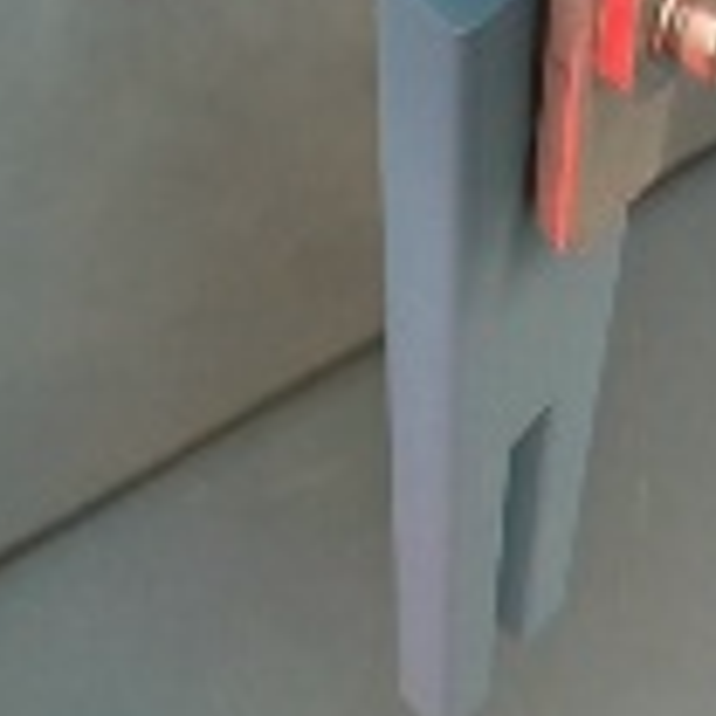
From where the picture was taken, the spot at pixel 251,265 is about 40.2 centimetres away.
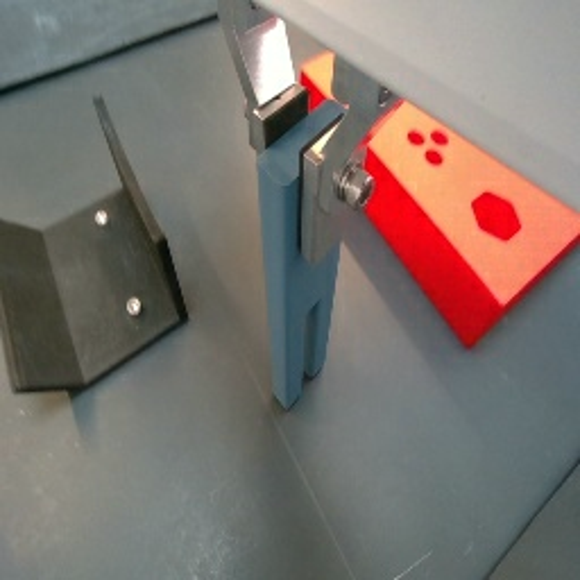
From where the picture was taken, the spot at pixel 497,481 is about 22.7 centimetres away.
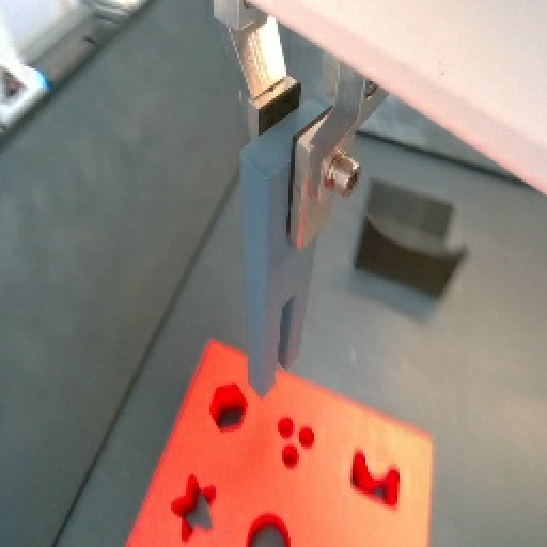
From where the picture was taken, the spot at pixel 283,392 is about 32.9 centimetres away.
